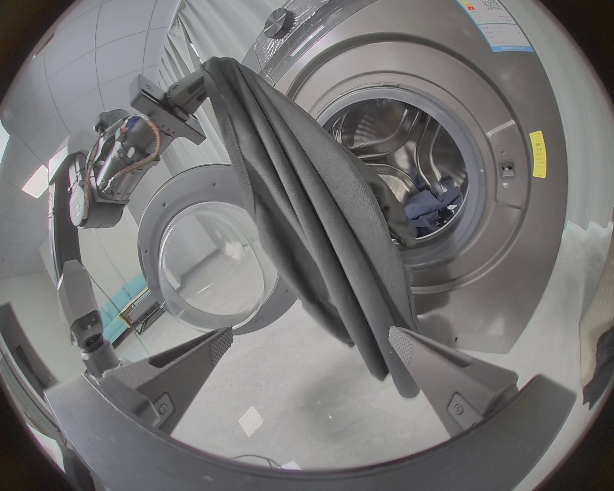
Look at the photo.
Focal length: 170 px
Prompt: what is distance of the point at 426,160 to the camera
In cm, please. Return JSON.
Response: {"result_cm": 36.4}

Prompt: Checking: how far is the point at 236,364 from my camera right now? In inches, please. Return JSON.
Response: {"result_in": 21.6}

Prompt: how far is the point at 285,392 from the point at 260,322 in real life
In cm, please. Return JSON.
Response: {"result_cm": 22.9}

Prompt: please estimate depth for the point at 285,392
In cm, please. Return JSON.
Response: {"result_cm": 38.0}

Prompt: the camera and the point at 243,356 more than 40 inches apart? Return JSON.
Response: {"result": false}

